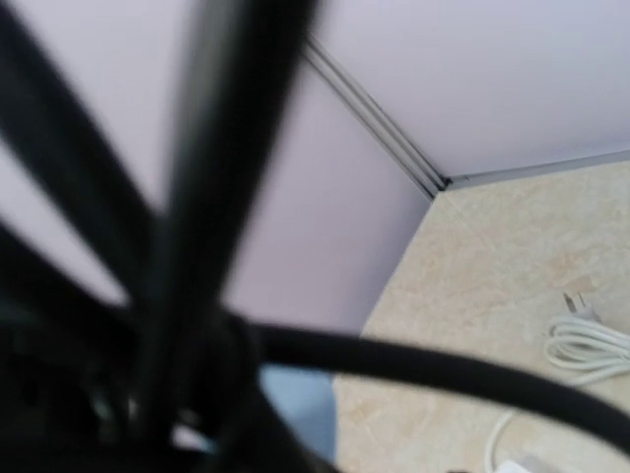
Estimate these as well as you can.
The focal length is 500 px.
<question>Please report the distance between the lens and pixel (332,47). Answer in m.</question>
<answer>Approximately 0.772 m.</answer>
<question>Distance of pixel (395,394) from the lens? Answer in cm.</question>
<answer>Roughly 61.6 cm from the viewpoint.</answer>
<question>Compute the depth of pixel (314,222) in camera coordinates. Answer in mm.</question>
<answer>Somewhere near 784 mm.</answer>
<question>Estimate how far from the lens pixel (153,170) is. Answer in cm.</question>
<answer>Pixel (153,170) sits about 65.7 cm away.</answer>
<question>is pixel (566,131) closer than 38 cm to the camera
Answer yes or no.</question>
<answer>No.</answer>
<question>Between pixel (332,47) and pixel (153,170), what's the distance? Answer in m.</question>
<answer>approx 0.346 m</answer>
